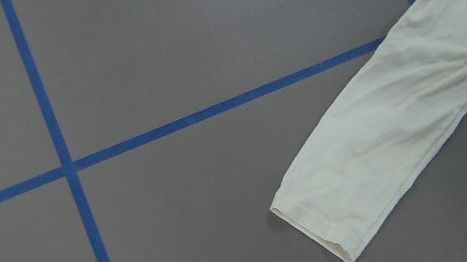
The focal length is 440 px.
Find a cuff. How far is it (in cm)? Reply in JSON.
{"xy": [314, 223], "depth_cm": 41.2}
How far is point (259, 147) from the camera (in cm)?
42.9
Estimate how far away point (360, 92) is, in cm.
45.2
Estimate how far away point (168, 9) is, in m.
0.456
